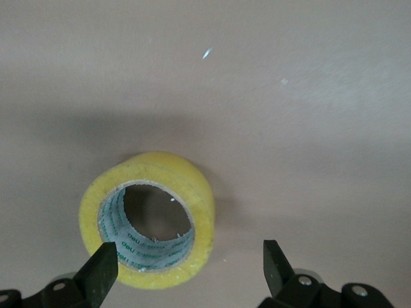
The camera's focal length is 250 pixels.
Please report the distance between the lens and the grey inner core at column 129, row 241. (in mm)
About 223 millimeters from the camera.

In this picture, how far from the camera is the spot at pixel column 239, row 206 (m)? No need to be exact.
The spot at pixel column 239, row 206 sits about 0.23 meters away.

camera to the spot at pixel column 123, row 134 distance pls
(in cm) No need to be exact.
Maybe 22 centimeters.

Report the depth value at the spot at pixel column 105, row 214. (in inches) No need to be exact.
It's 8 inches away.

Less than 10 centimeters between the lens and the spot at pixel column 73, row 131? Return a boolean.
False

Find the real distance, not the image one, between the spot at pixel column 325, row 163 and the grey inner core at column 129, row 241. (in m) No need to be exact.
About 0.19 meters.

